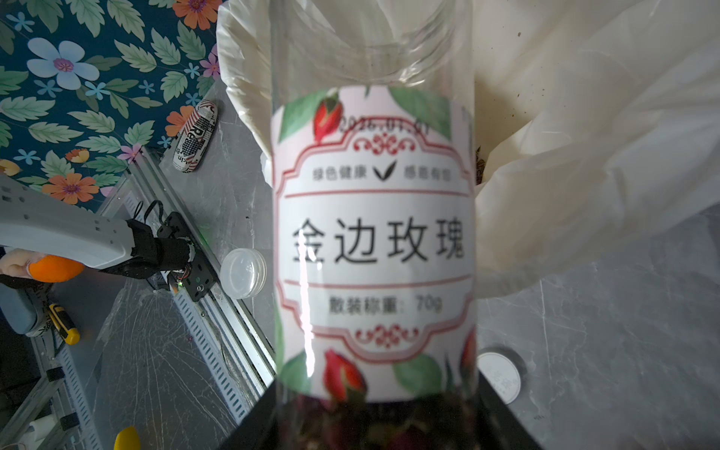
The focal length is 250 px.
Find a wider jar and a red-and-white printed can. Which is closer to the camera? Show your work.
Wider jar: at (374, 233), depth ~ 5.5 cm
Red-and-white printed can: at (194, 137), depth ~ 56.2 cm
Comparison: 5.5 < 56.2
Closer: wider jar
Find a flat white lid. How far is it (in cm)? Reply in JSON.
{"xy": [500, 373], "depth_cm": 35.1}
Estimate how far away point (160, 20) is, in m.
0.52
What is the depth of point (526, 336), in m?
0.35
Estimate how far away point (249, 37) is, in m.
0.17
